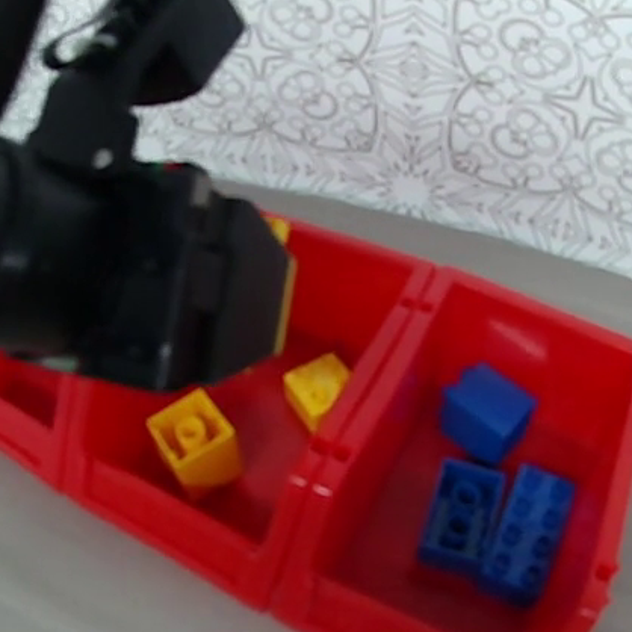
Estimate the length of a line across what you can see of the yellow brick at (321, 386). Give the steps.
Actual size ≈ 3.7 cm
Opposite edges: (293, 407), (347, 367)
Apparent size = √((347 - 293)² + (407 - 367)²) = 67 px
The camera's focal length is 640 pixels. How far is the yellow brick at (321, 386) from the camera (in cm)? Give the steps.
Distance = focal length · actual size / apparent size = 640 · 3.7 / 67 = 35.3 cm
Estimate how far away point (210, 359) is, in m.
0.188
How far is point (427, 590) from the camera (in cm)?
28.1
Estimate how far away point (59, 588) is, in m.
0.306
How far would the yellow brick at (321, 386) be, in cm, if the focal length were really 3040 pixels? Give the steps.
Distance = focal length · actual size / apparent size = 3040 · 3.7 / 67 = 167.9 cm
